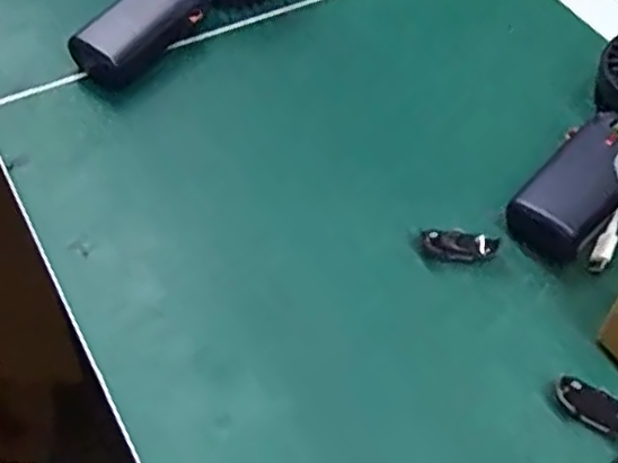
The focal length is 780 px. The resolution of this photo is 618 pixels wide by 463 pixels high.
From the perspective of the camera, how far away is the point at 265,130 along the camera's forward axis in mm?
478

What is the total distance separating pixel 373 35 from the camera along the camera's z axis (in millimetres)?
555

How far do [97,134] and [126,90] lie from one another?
48 millimetres

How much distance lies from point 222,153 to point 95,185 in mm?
77

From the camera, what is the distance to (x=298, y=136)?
0.48 metres

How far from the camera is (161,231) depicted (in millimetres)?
433

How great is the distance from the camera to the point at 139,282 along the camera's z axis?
0.41 m

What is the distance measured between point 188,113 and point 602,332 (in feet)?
0.88

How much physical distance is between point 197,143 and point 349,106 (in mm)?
104

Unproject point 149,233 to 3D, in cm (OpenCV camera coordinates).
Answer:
(-8.9, 0.1, 43.1)

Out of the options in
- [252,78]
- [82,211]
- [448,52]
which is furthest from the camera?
[448,52]

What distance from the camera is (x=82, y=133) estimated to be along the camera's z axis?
472 mm

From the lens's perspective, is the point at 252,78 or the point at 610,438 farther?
the point at 252,78

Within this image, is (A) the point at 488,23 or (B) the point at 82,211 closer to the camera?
(B) the point at 82,211

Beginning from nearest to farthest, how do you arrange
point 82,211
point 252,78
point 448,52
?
point 82,211
point 252,78
point 448,52

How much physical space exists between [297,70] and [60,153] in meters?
0.16

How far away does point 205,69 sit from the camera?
50.8cm

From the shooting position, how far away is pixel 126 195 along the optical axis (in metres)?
0.45

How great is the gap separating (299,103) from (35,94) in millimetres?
172

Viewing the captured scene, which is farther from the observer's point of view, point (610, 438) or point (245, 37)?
point (245, 37)

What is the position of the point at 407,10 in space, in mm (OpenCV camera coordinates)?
(74, -166, 579)

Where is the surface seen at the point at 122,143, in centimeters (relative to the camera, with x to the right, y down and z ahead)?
(-11.3, -5.3, 46.5)

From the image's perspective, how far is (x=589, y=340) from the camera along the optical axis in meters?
0.40
